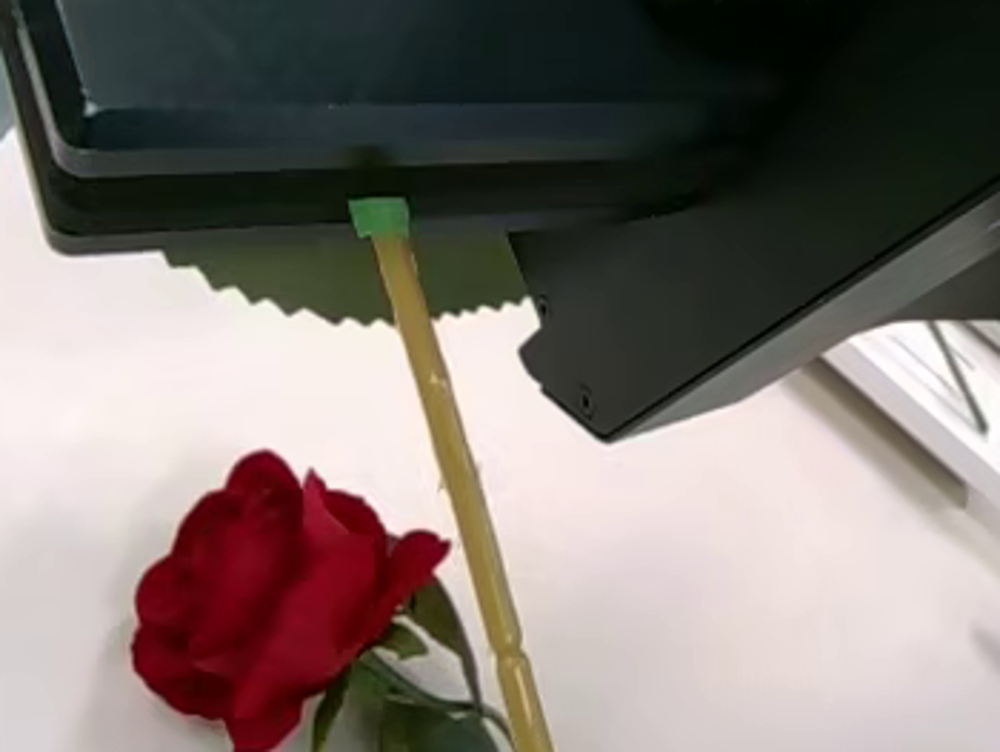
Prompt: Looking at the gripper camera image, is the red flower wider than 10 cm?
Response: no

Prompt: With the gripper camera fixed, should the red flower be shifted right or left to centre it horizontally?
Response: right

